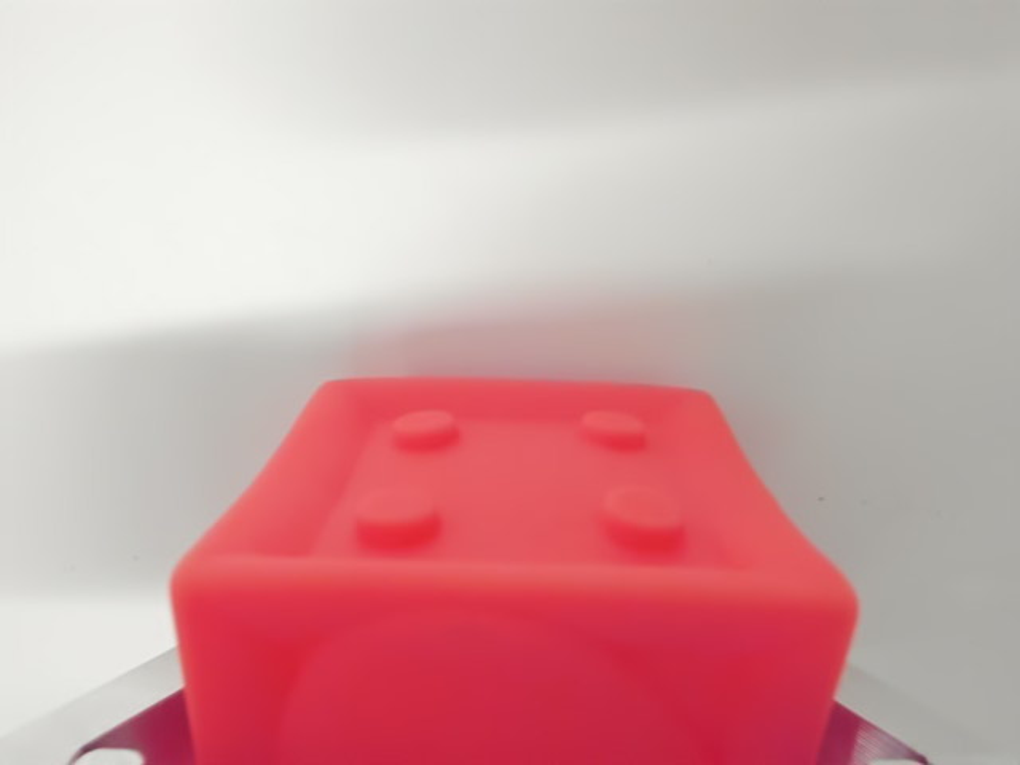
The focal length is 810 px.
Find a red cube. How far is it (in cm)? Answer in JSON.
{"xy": [469, 572], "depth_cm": 6.7}
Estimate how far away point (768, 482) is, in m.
0.12
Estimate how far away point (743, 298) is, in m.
0.11
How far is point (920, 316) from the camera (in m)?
0.11
